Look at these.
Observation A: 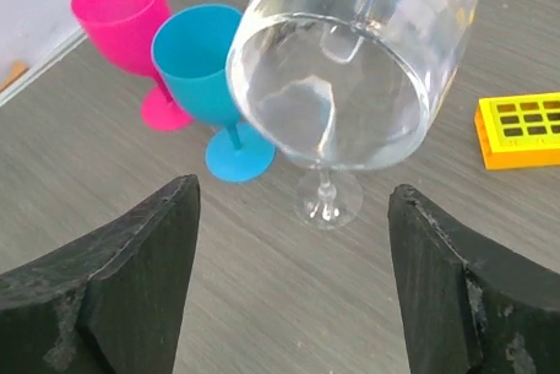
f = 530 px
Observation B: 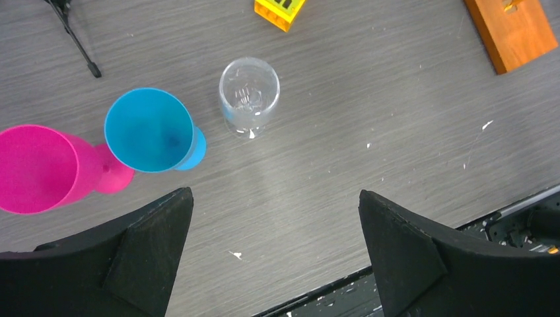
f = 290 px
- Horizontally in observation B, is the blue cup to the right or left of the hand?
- Left
